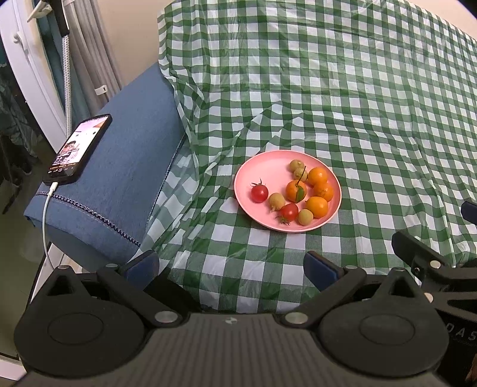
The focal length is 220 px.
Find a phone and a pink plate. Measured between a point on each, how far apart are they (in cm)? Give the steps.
Phone: at (68, 164), depth: about 25.3 cm
Pink plate: at (269, 167), depth: about 44.4 cm
Gap in the image plane: about 31.1 cm
Depth gap = 44.4 - 25.3 = 19.1 cm
Distance = sqrt(gap in the image plane^2 + depth gap^2) = sqrt(31.1^2 + 19.1^2) = 36.5 cm
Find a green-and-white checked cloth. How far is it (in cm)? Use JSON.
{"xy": [365, 86], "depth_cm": 52.7}
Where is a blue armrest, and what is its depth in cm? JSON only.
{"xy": [119, 183], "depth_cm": 28.8}
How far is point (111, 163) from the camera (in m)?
0.292
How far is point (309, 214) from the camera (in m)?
0.348
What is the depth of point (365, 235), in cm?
33.0
